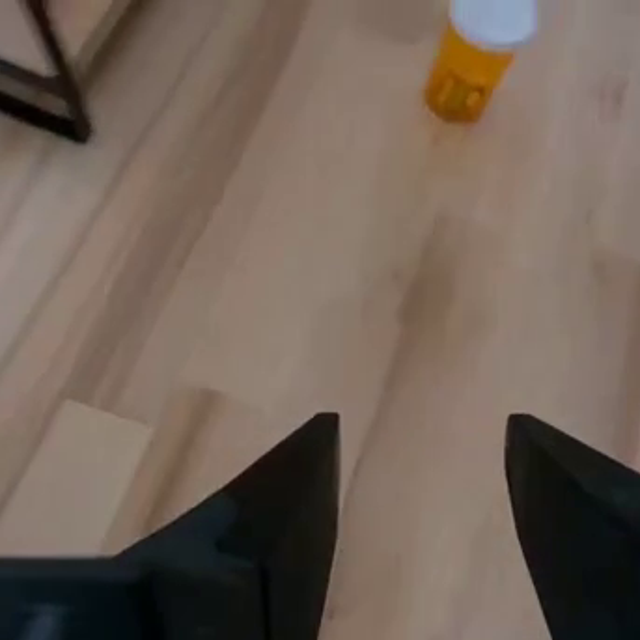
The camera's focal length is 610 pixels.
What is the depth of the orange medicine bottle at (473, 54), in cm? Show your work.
Actual size ~ 3.8 cm
Endpoints: (440, 45), (508, 65)
Apparent size = sqrt((508 - 440)**2 + (65 - 45)**2) = 71 px
Depth = focal length * actual size / apparent size = 610 * 3.8 / 71 = 32.6 cm
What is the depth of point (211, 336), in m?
0.29
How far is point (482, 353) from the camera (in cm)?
31.9
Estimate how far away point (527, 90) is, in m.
0.38
